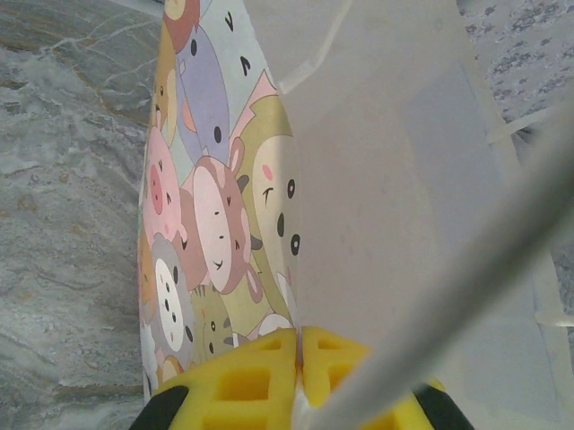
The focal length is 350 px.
Input: Which is farther from the spot the photo was taken from, pixel (280, 188) or pixel (63, 78)? Tell me briefly.
Output: I'd go with pixel (63, 78).
Input: Can you tell how far pixel (260, 202) is from the camera? Tell me briefly.
Output: It's roughly 3.1 in from the lens.
Input: Tell me how far it is between pixel (280, 188) and pixel (131, 137). Tell me briefly.
Output: Just about 12.3 in.
Input: distance camera pixel (131, 137)
Tell me briefly.
Output: It's about 13.3 in away.
Input: What distance separates pixel (291, 190) from the camera? Tell me briefly.
Output: Depth: 2.9 in.
Input: Is pixel (56, 402) at less than 4 in from the camera?
Output: nope
